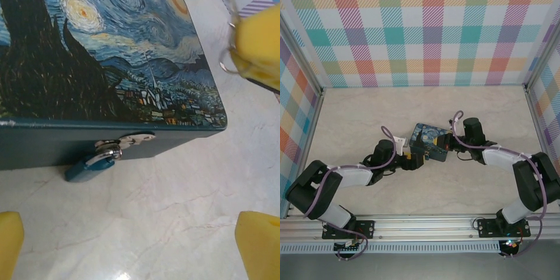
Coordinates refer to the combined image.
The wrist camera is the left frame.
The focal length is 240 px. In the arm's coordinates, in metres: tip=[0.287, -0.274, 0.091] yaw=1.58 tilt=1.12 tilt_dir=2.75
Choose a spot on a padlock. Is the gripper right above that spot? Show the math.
Padlock: at (90, 166)
Where the gripper would land: (53, 242)
Error right in the picture ≈ 0.006 m
Error up in the picture ≈ 0.041 m
Picture right, in the arm's axes = (cos(yaw), sin(yaw)) = (cos(1.58), sin(1.58)) = (-0.009, 1.000)
Picture up, in the arm's axes = (-sin(yaw), cos(yaw)) = (-1.000, -0.009)
Move = error right × picture right + error up × picture up = 0.006 × (-0.009, 1.000) + 0.041 × (-1.000, -0.009) = (-0.041, 0.006) m
New position = tip + move = (0.287, -0.274) + (-0.041, 0.006) = (0.246, -0.268) m
Length of the move = √((-0.041)² + 0.006²) = 0.041 m
Lined up (within 0.02 m)? 0.041 ≥ 0.02, so no
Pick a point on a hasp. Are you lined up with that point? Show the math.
Hasp: at (129, 139)
Where the gripper would land: (53, 242)
Error right in the picture ≈ 0.006 m
Error up in the picture ≈ 0.043 m
Picture right, in the arm's axes = (cos(yaw), sin(yaw)) = (cos(1.58), sin(1.58)) = (-0.009, 1.000)
Picture up, in the arm's axes = (-sin(yaw), cos(yaw)) = (-1.000, -0.009)
Move = error right × picture right + error up × picture up = 0.006 × (-0.009, 1.000) + 0.043 × (-1.000, -0.009) = (-0.043, 0.006) m
New position = tip + move = (0.287, -0.274) + (-0.043, 0.006) = (0.244, -0.268) m
Length of the move = √((-0.043)² + 0.006²) = 0.043 m
Lined up (within 0.02 m)? 0.043 ≥ 0.02, so no
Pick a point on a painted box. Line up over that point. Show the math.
Painted box: at (89, 60)
Where the gripper would land: (53, 242)
Error right in the picture ≈ -0.026 m, after correcting for the viewing angle (in raw pixels, the point is right of the landing spot)
Error up in the picture ≈ 0.067 m
Picture right, in the arm's axes = (cos(yaw), sin(yaw)) = (cos(1.58), sin(1.58)) = (-0.009, 1.000)
Picture up, in the arm's axes = (-sin(yaw), cos(yaw)) = (-1.000, -0.009)
Move = error right × picture right + error up × picture up = -0.026 × (-0.009, 1.000) + 0.067 × (-1.000, -0.009) = (-0.067, -0.027) m
New position = tip + move = (0.287, -0.274) + (-0.067, -0.027) = (0.220, -0.301) m
Length of the move = √((-0.067)² + (-0.027)²) = 0.072 m
Lined up before moving (within 0.02 m)? 0.072 ≥ 0.02, so no
